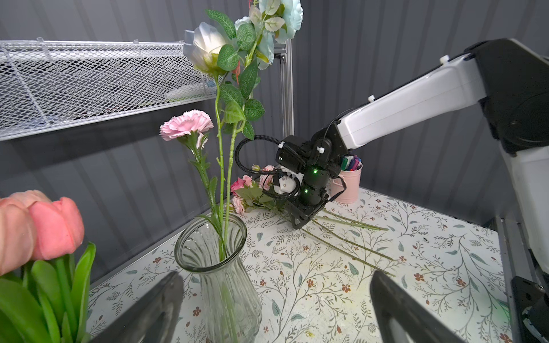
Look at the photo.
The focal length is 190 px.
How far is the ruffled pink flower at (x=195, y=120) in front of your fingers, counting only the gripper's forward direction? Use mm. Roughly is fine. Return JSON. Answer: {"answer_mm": 217}
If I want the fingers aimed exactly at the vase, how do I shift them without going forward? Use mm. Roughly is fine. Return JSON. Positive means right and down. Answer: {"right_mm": -66, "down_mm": 193}
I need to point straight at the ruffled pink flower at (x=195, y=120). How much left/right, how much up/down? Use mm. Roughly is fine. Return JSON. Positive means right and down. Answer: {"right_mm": -114, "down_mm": -24}
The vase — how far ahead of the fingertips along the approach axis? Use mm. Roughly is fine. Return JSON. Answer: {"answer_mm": 112}
